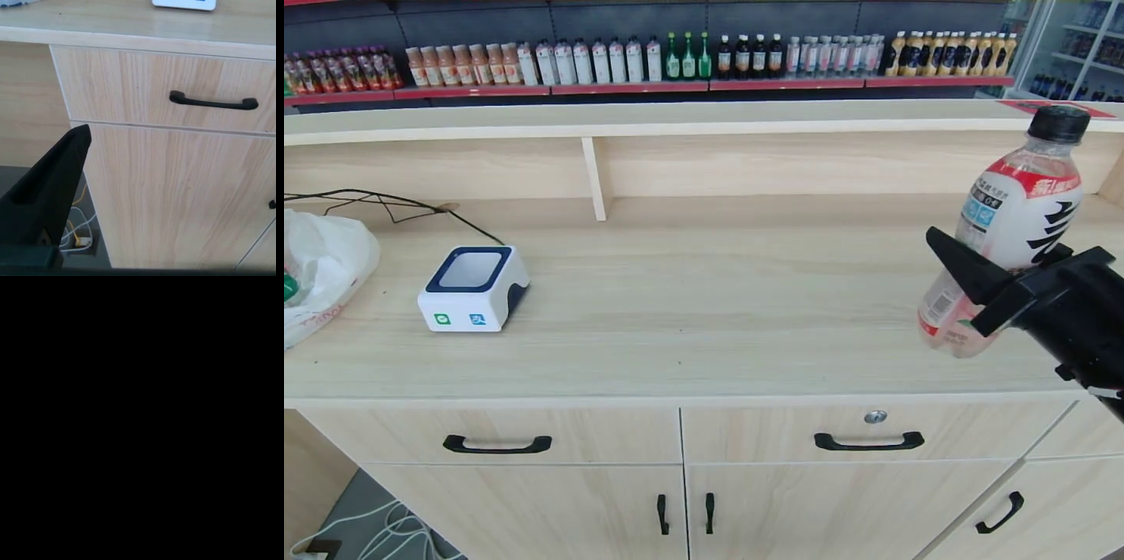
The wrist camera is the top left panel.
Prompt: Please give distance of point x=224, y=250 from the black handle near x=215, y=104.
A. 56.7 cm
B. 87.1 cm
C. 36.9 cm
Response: A

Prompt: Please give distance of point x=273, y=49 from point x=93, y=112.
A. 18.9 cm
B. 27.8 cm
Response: B

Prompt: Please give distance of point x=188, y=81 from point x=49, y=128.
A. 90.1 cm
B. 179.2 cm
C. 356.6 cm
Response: A

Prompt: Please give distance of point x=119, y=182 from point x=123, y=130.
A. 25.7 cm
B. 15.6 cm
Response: B

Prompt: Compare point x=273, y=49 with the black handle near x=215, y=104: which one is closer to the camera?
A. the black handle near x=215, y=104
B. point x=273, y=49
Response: B

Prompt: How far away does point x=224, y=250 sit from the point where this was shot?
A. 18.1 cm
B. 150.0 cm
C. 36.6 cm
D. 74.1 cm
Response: D

